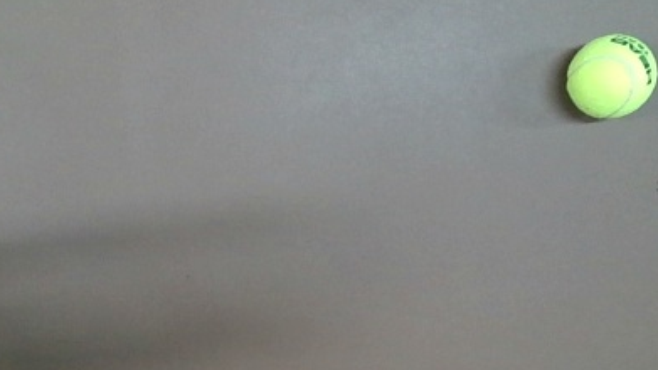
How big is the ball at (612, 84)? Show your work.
Real size ≈ 6.6 cm
Edge pixels: (612, 34), (612, 118)
Size in pixels = 118 - 34 = 84 px
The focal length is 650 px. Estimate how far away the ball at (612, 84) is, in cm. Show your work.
Distance = focal length · real size / size in pixels = 650 · 6.6 / 84 = 51.1 cm
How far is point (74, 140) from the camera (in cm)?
58.8
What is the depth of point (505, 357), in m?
0.612
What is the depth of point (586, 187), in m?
0.580
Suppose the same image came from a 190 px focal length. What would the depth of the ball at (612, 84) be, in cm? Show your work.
Distance = focal length · real size / size in pixels = 190 · 6.6 / 84 = 14.9 cm
